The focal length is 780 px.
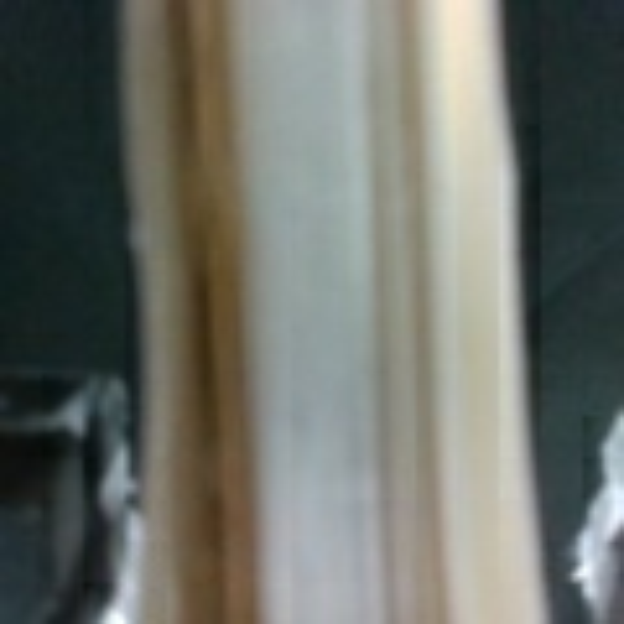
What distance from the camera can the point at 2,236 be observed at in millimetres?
543

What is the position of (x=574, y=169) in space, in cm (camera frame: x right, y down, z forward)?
(13.1, -9.3, 43.7)

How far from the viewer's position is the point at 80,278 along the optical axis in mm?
548

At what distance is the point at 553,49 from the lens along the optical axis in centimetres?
42.0

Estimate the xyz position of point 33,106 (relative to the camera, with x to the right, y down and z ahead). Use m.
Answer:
(-0.195, -0.148, 0.514)

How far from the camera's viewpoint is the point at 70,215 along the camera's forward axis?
535mm

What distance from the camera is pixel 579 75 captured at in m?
0.423

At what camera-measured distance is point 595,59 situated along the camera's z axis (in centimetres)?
42.1

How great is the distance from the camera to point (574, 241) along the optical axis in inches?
17.73

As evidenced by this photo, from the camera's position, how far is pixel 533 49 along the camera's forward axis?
0.420m

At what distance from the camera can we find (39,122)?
516mm
